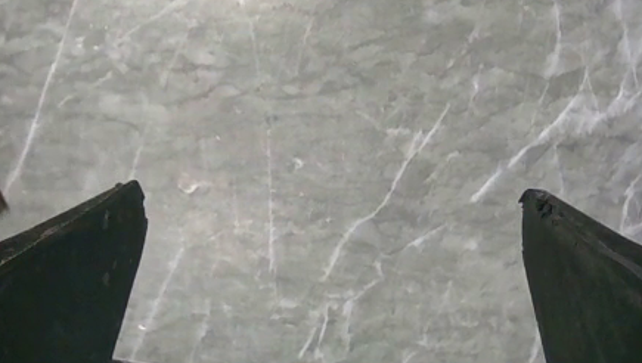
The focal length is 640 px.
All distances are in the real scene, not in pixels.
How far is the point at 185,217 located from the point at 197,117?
0.215 ft

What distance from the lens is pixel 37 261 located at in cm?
10.5

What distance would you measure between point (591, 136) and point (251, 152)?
198 mm

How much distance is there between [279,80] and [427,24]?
0.093m

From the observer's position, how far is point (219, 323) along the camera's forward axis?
428mm

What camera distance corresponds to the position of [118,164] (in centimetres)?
42.0

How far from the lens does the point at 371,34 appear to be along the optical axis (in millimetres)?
362

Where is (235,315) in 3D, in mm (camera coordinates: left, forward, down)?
(54, 424, 85)

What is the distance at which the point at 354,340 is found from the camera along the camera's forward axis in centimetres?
40.7

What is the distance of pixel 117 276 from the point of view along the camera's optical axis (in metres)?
0.139

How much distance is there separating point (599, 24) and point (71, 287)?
0.306 metres

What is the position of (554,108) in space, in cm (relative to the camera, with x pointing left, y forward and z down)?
(-12.9, 34.7, -4.1)

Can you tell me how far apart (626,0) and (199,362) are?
1.121 ft

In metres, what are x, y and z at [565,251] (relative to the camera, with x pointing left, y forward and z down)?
(-0.045, 0.116, 0.013)

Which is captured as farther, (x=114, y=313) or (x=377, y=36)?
(x=377, y=36)

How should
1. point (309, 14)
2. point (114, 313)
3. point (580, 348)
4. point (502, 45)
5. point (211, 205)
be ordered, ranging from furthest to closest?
point (211, 205) → point (309, 14) → point (502, 45) → point (114, 313) → point (580, 348)

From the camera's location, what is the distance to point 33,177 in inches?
17.25

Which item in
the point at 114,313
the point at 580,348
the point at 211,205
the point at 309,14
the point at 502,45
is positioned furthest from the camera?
the point at 211,205

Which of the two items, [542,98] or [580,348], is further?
[542,98]

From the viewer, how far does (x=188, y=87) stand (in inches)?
15.60

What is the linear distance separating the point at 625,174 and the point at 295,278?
203 mm

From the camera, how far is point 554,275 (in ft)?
0.408

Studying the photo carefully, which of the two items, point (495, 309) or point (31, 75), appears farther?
point (31, 75)
